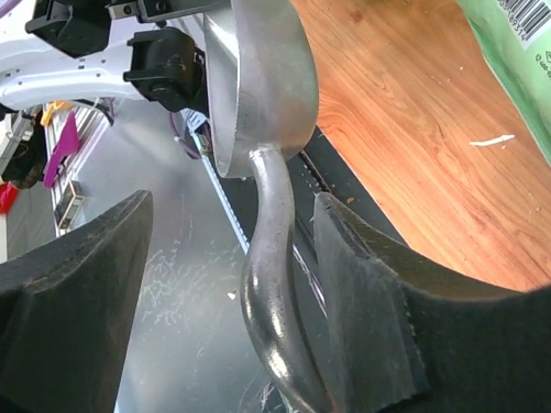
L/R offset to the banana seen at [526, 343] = no banana in view
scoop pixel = [265, 63]
